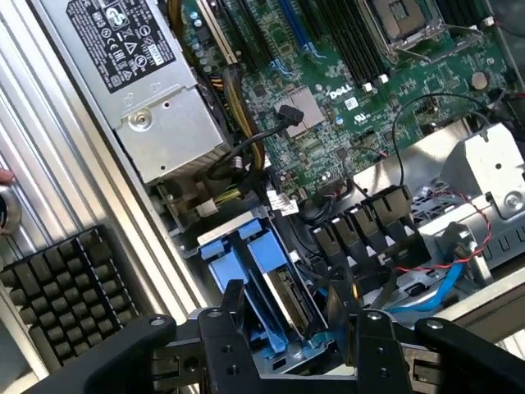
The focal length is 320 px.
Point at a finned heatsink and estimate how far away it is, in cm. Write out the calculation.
Pixel: (66, 287)
Edge pixels: (24, 321), (117, 271)
Size in the image = sqrt((117 - 24)**2 + (321 - 271)**2) = 106 px
True size ~ 11.8 cm
Distance from the camera = focal length * true size / size in the image = 320 * 11.8 / 106 = 35.6 cm
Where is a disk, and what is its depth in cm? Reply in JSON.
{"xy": [289, 298], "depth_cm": 24.9}
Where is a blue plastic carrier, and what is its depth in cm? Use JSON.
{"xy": [267, 255], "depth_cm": 24.1}
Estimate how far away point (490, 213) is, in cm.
30.6
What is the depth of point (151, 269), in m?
0.40
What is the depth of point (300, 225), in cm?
38.6
